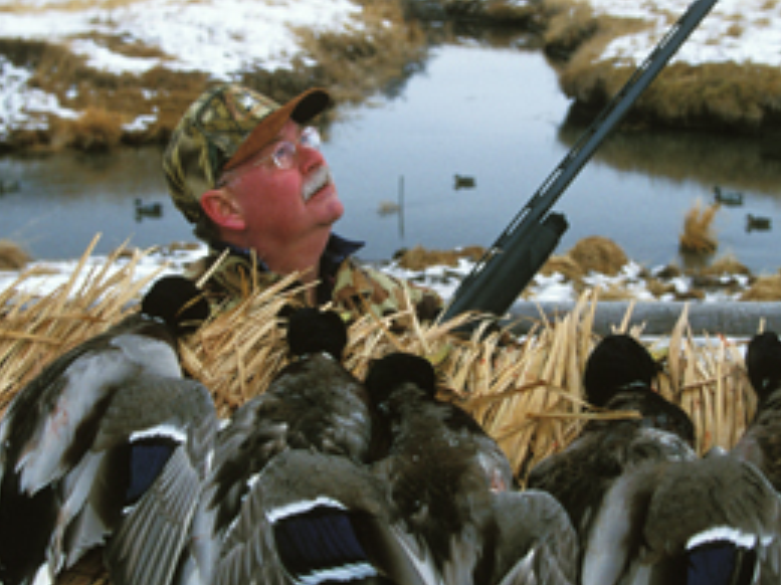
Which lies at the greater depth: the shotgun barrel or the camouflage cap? The shotgun barrel
